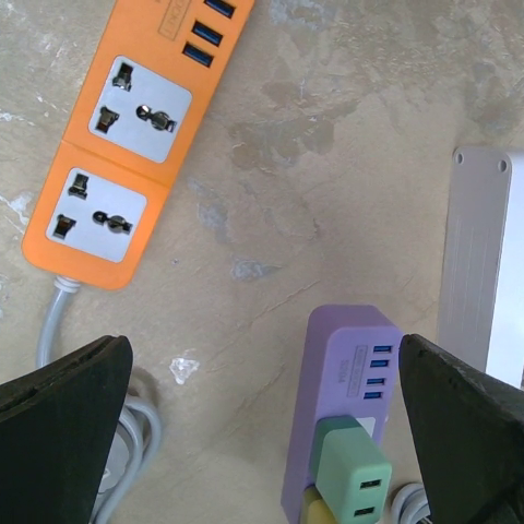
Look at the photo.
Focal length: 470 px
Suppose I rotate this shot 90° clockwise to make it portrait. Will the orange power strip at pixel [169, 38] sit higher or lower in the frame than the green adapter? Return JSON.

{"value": "higher"}

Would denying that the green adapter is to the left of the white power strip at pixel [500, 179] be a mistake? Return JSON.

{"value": "yes"}

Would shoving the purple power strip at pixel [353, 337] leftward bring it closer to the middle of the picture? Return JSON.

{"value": "yes"}

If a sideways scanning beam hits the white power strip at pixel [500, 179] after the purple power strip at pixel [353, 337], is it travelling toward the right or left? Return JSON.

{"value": "right"}

